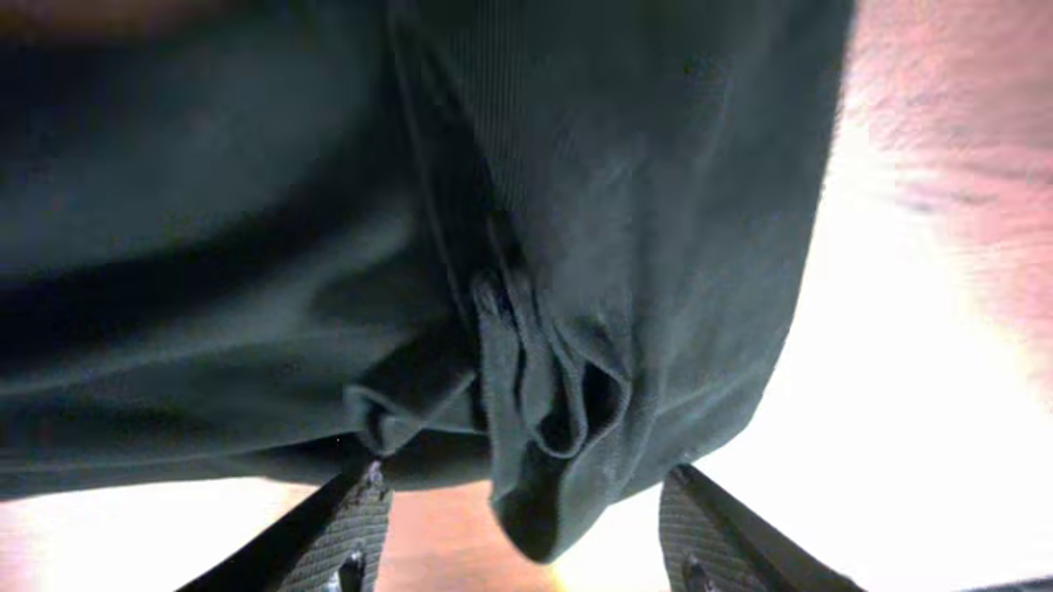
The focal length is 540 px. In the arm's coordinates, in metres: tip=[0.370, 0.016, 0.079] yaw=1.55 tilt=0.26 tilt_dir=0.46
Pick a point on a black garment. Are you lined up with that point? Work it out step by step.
Black garment: at (403, 227)
Spot straight below the gripper: (490, 255)
Error right in the image ≈ -0.025 m
Error up in the image ≈ 0.006 m
Image right, in the arm's axes = (cos(yaw), sin(yaw)) = (cos(1.55), sin(1.55)) = (0.021, 1.000)
Image up, in the arm's axes = (-sin(yaw), cos(yaw)) = (-1.000, 0.021)
Move = error right * image right + error up * image up = -0.025 * (0.021, 1.000) + 0.006 * (-1.000, 0.021) = (-0.007, -0.025) m
Goal = tip + move = (0.370, 0.016) + (-0.007, -0.025) = (0.363, -0.009) m
Distance to move = sqrt((-0.007)^2 + (-0.025)^2) = 0.026 m
Lined up (within 0.02 m)? 0.026 >= 0.02, so no
